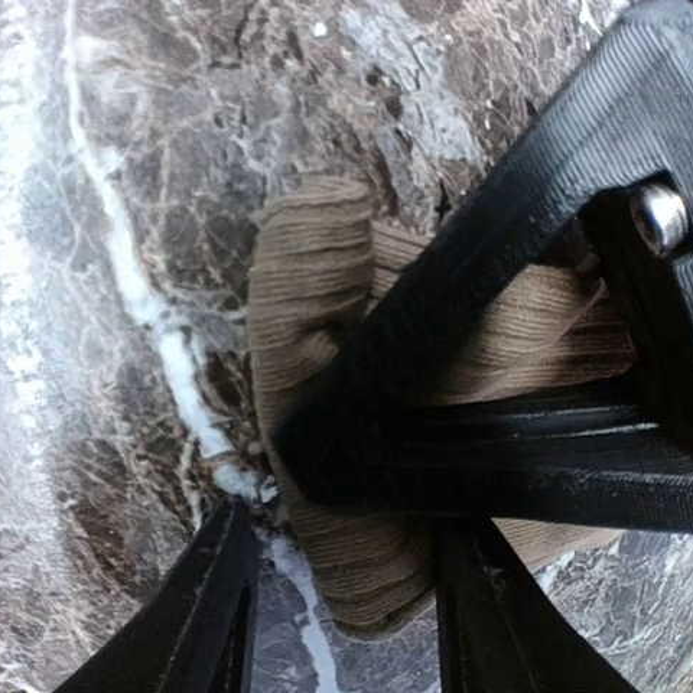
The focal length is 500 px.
Looking at the image, how far left or right of the fingertips is the fabric at <328, 260>, in centimeters? Leave out the unit. Use signs: + is right. -0.3
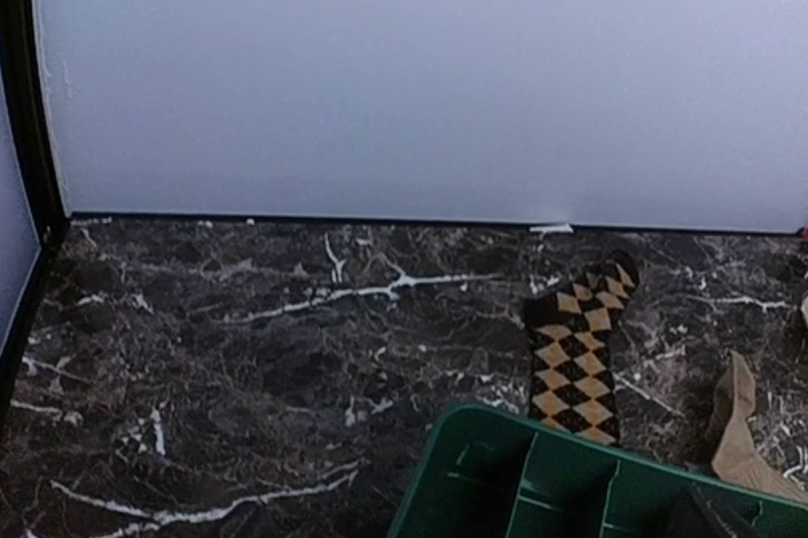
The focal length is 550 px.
Looking at the image, how far left or right of the fingertips is the tan sock at <739, 464>, in centimeters? Leave out the unit. Count right as positive. 23.6
